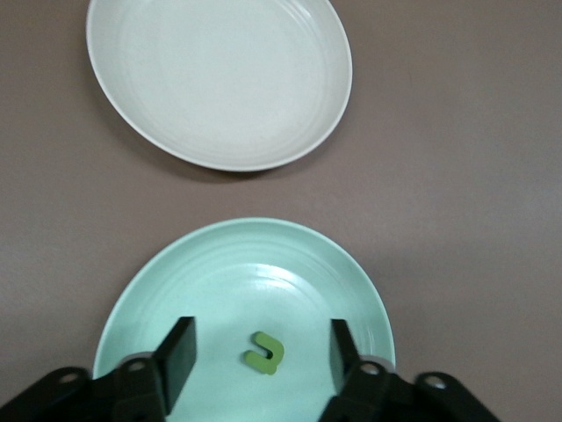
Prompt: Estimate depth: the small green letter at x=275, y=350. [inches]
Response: 9.3in or so.

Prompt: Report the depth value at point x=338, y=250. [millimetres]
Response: 248mm, roughly.

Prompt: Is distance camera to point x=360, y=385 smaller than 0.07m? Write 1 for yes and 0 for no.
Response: 0

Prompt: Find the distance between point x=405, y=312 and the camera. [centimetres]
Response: Maybe 28.3cm.

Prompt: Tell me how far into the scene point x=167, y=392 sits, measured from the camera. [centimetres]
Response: 12.3cm from the camera.

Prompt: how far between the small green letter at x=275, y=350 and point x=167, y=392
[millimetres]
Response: About 122mm.

